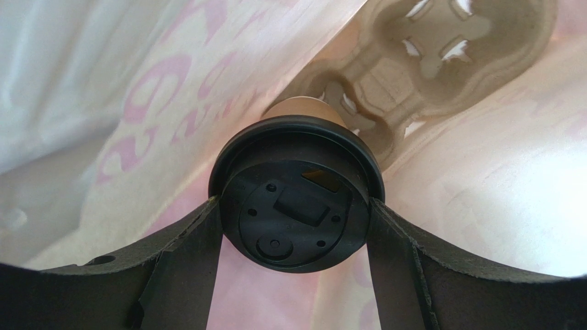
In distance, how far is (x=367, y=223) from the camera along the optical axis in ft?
0.455

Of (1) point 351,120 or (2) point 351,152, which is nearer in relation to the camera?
(2) point 351,152

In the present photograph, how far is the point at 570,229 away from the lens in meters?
0.229

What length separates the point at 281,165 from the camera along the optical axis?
125 millimetres

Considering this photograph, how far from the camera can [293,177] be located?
0.428 feet

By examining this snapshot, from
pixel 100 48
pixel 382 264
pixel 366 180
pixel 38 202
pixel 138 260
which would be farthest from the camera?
pixel 38 202

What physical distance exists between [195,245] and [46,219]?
21.1 cm

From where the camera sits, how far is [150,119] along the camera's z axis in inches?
9.12

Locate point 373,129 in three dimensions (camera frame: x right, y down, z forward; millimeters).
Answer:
(58, -29, 228)

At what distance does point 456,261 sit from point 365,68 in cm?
16.4

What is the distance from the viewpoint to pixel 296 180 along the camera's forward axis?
0.432 feet

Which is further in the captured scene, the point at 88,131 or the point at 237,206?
the point at 88,131

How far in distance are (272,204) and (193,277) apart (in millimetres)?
50

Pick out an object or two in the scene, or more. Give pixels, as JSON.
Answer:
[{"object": "takeout coffee", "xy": [300, 108]}, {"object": "pulp cup carrier", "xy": [427, 68]}]

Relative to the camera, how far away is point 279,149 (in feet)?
0.417

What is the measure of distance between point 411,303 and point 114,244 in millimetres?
267

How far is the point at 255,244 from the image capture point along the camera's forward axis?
0.150m

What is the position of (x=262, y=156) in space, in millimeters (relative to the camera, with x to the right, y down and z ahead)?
(-15, -5, 127)
